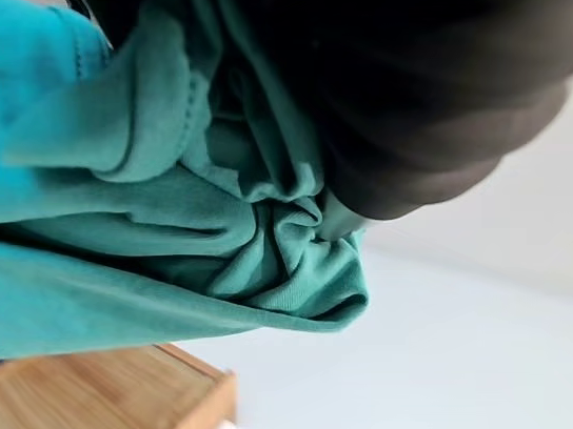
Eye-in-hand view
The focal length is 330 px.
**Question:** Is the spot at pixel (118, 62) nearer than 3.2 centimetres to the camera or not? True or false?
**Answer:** false

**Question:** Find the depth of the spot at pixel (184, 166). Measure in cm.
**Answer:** The spot at pixel (184, 166) sits about 7.8 centimetres away.

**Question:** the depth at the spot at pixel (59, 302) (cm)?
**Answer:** Looks like 8.7 centimetres.

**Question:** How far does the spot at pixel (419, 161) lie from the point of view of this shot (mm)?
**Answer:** Around 73 millimetres.

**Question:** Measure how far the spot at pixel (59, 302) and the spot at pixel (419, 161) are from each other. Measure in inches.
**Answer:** Just about 3.8 inches.

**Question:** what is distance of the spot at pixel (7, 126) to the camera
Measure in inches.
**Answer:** Roughly 2.7 inches from the viewpoint.

